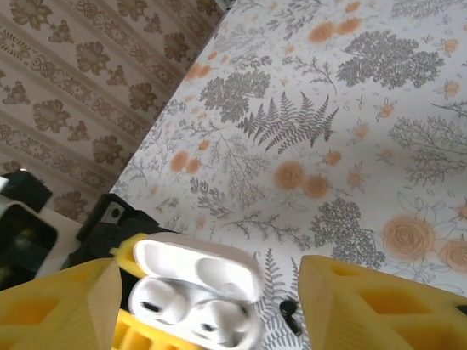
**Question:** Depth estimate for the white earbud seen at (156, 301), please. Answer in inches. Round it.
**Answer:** About 5 in.

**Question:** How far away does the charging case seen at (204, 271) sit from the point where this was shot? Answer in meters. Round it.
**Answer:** Approximately 0.14 m.

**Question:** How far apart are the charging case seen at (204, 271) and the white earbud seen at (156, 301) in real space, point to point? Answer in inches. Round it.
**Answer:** Straight line: 1 in.

